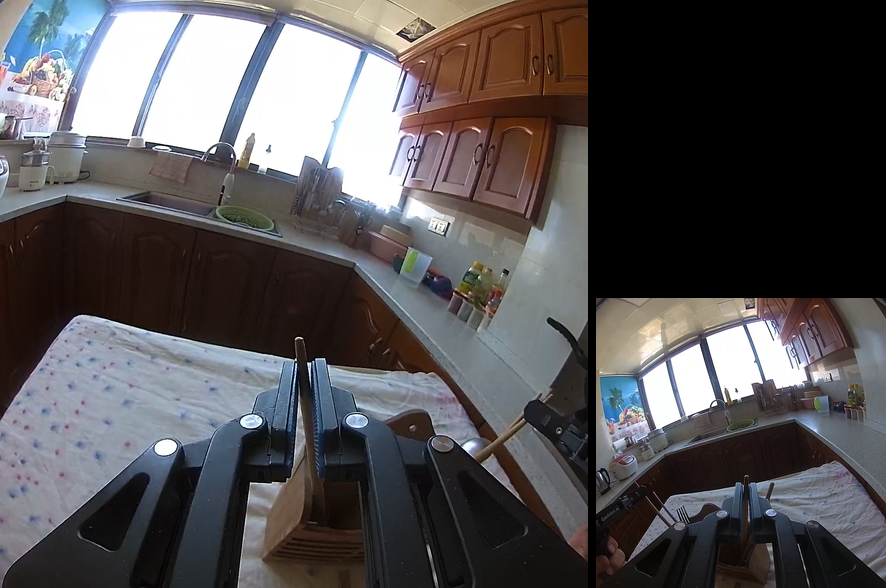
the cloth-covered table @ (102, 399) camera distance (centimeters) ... 28.0
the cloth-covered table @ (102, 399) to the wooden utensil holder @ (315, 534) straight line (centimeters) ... 30.0
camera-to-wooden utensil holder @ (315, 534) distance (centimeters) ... 13.4
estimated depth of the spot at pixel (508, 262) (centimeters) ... 95.0
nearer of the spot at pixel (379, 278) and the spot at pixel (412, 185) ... spot at pixel (379, 278)
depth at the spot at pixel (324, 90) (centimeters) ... 153.2
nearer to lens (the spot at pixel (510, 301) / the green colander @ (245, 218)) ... spot at pixel (510, 301)
